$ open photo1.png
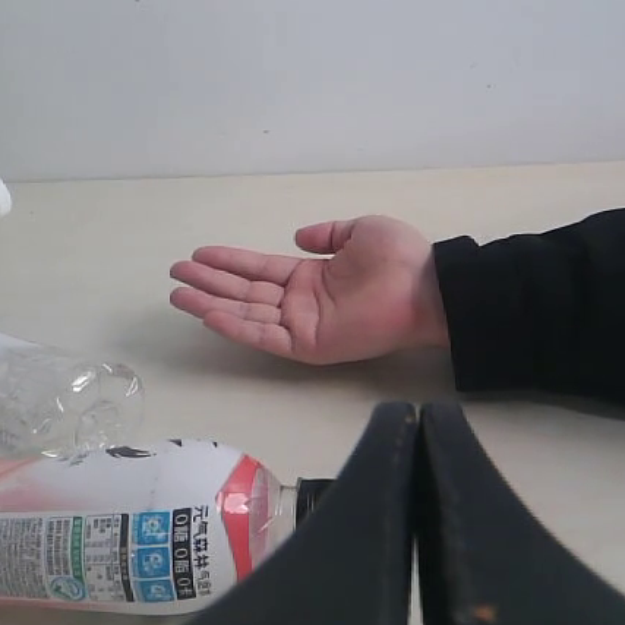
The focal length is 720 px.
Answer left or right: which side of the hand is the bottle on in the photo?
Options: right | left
left
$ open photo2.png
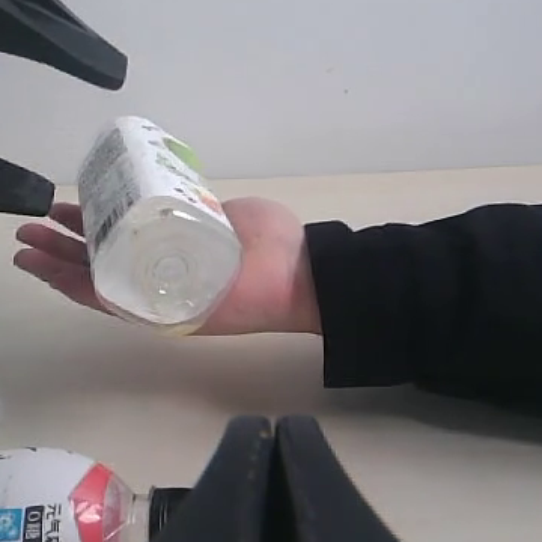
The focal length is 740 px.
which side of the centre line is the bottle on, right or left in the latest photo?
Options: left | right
left
